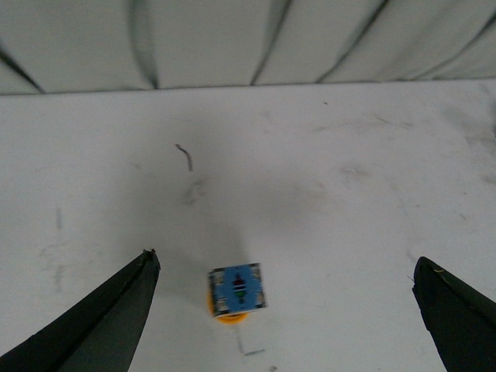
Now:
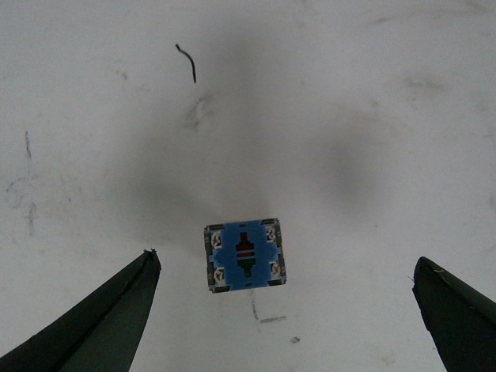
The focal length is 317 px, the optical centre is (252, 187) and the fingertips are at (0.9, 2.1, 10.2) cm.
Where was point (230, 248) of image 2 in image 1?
[229, 284]
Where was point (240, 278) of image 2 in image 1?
[236, 304]
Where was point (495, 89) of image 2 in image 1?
[401, 175]
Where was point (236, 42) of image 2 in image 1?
[220, 142]
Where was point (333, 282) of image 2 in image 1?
[299, 320]
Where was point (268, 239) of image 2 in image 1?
[254, 277]
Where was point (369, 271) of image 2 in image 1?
[326, 310]
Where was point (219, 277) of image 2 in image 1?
[223, 304]
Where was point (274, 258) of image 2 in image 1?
[258, 290]
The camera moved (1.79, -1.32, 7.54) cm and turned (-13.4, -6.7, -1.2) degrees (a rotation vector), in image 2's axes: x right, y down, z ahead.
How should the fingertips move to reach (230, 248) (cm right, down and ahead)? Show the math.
Same point in image 1: (229, 284)
Lens distortion: small
Corrected for the turn = (229, 284) rotated by (13.4, 6.7, 1.2) degrees = (265, 207)
Parallax in y = 207 - 248 = -41 px
Pixels from centre = 207 - 187 = 20 px
Depth = (focal length * move down - pixels from centre * move ahead) / parallax = (317 * (-1.32) - 20 * 7.54) / (-41) = (-418.44 - 150.8) / (-41) = -569.24 / (-41) = 13.9 cm
Right of the camera = (x - centre x) * depth / focal length = (230 - 252) * 13.9 / 317 = -1.0 cm
Down from the camera = (y - centre y) * depth / focal length = (248 - 187) * 13.9 / 317 = 2.7 cm
From the fingertips = (right, down, depth) - fingertips = (-1.0, 2.7, 13.9) - (0.9, 2.1, 10.2) = (-1.9, 0.6, 3.7) cm
Between the fingers? no
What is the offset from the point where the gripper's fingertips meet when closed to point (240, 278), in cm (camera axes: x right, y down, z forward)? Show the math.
Same point in image 1: (236, 304)
Lens distortion: small
Corrected for the turn = (236, 304) rotated by (13.4, 6.7, 1.2) degrees = (272, 225)
Parallax in y = 225 - 278 = -53 px
Pixels from centre = 225 - 187 = 38 px
Depth = (focal length * move down - pixels from centre * move ahead) / parallax = (317 * (-1.32) - 38 * 7.54) / (-53) = (-418.44 - 286.52) / (-53) = -704.96 / (-53) = 13.3 cm
Right of the camera = (x - centre x) * depth / focal length = (240 - 252) * 13.3 / 317 = -0.5 cm
Down from the camera = (y - centre y) * depth / focal length = (278 - 187) * 13.3 / 317 = 3.8 cm
From the fingertips = (right, down, depth) - fingertips = (-0.5, 3.8, 13.3) - (0.9, 2.1, 10.2) = (-1.4, 1.7, 3.1) cm
Between the fingers? no
